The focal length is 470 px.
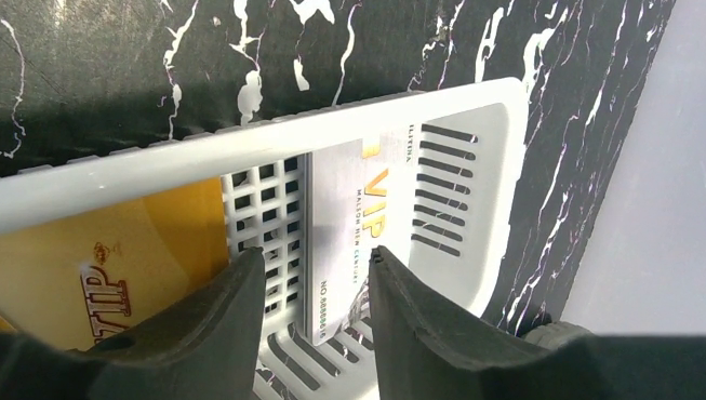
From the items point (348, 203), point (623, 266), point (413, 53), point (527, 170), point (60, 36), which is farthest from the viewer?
point (623, 266)

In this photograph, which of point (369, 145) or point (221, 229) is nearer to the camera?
point (221, 229)

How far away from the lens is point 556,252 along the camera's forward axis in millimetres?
401

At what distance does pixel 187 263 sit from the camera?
122mm

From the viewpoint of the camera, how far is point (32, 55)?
0.093 meters

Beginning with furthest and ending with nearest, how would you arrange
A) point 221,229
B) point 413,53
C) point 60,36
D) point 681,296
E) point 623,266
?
point 623,266 > point 681,296 > point 413,53 > point 221,229 > point 60,36

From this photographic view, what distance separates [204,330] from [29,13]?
0.241 feet

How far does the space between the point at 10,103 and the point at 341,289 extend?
0.118 metres

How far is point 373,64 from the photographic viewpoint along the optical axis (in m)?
0.169

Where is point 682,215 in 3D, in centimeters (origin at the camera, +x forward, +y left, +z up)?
(48.9, -32.9, -1.6)

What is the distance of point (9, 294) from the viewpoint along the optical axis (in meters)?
0.093

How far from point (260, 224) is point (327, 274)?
0.034 meters

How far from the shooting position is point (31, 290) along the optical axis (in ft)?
0.315

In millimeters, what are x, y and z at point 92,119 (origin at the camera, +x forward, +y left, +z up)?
(105, 61, 19)

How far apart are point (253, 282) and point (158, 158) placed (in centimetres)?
4.5

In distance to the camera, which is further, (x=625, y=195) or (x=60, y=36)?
(x=625, y=195)

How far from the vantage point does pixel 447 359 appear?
0.201 ft

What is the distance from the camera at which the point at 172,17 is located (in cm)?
11.1

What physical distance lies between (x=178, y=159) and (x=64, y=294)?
0.145 ft

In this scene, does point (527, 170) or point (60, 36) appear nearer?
point (60, 36)

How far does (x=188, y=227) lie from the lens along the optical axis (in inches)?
4.62

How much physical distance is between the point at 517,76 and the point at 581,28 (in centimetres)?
7.7

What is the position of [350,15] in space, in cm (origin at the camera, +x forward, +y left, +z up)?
(15.4, 0.1, 6.1)
